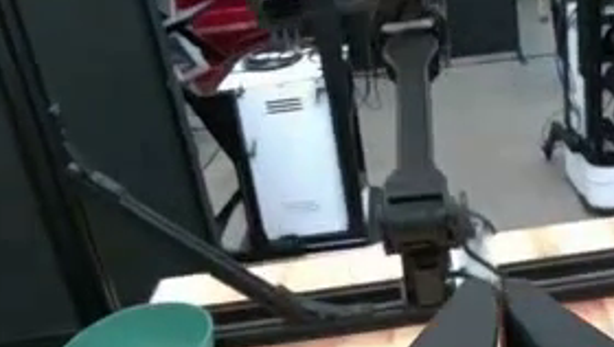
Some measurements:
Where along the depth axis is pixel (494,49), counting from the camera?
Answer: Roughly 4731 millimeters from the viewpoint.
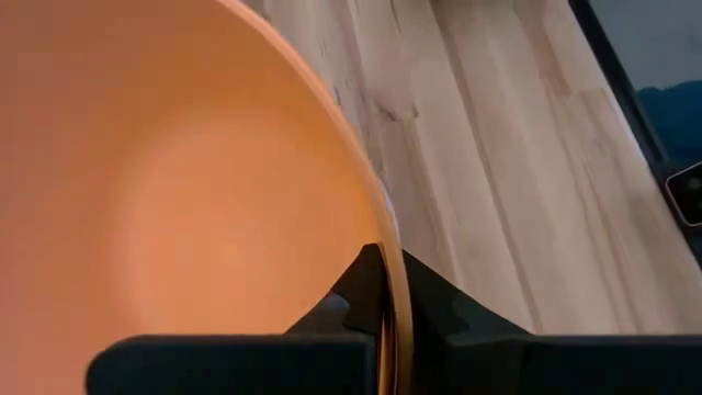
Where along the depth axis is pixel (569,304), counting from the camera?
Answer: Roughly 279 millimeters from the viewpoint.
